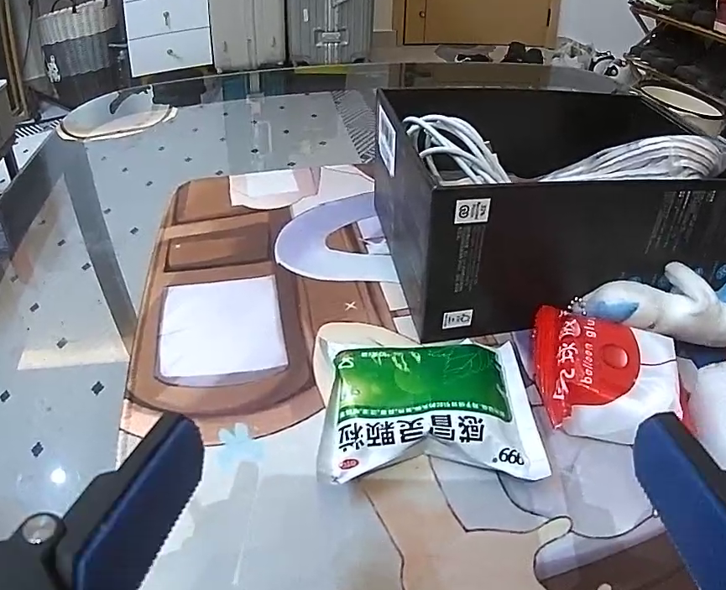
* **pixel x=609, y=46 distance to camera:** 2.086 meters
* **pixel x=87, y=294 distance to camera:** 0.252 meters
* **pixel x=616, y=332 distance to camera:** 0.187 meters
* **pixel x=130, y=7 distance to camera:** 1.632 meters
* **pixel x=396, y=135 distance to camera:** 0.221 meters
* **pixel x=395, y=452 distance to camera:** 0.164 meters
